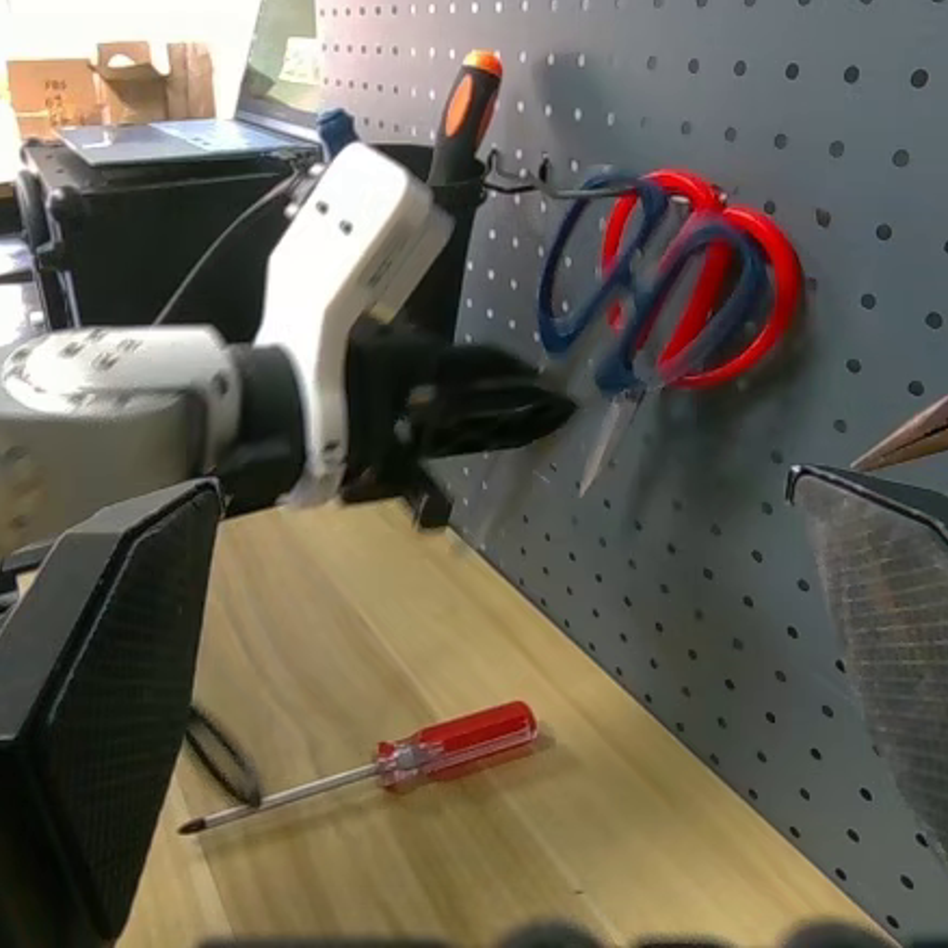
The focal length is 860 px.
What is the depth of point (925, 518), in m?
0.080
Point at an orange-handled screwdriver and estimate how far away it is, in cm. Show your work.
Position in the image: (468, 109)
Edge pixels: (444, 184), (488, 53)
Size in pixels = √((488 - 444)² + (184 - 53)²) = 138 px
True size ≈ 6.6 cm
Distance = focal length · true size / size in pixels = 860 · 6.6 / 138 = 41.1 cm
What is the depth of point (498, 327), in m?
0.489
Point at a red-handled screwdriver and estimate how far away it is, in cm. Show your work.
Position in the image: (436, 752)
Edge pixels: (181, 827), (536, 722)
Size in pixels = √((536 - 181)² + (827 - 722)²) = 370 px
True size ≈ 17.6 cm
Distance = focal length · true size / size in pixels = 860 · 17.6 / 370 = 40.9 cm
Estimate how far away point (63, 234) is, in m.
0.710
